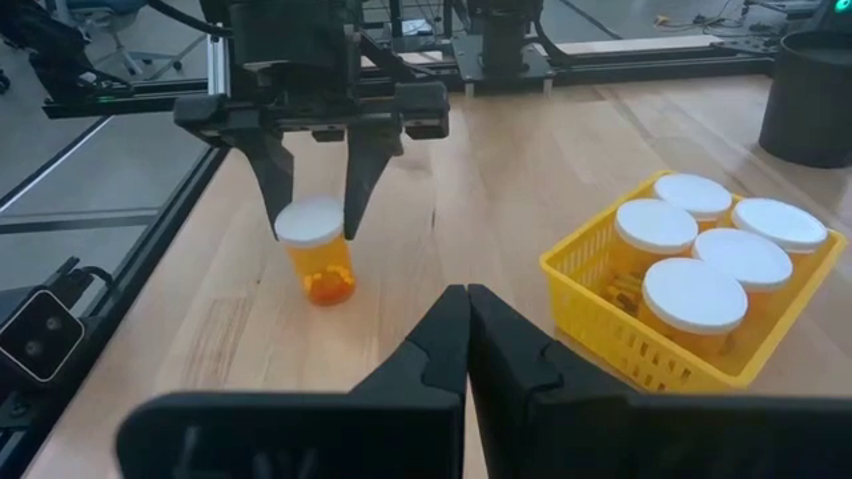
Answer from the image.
Is the white cap at (696, 298) nearer the camera than the pill bottle at (309, 221), or is it the reverse?
Answer: The white cap.
Where along the depth axis is the basket at (663, 367), counting from the camera?
Answer: The basket at (663, 367) sits about 22.3 cm away.
From this photo, how wide is the pill bottle at (309, 221)?
Answer: Just about 3.8 cm.
Determine the length of the pill bottle at (309, 221).
Answer: My estimate is 7.6 cm.
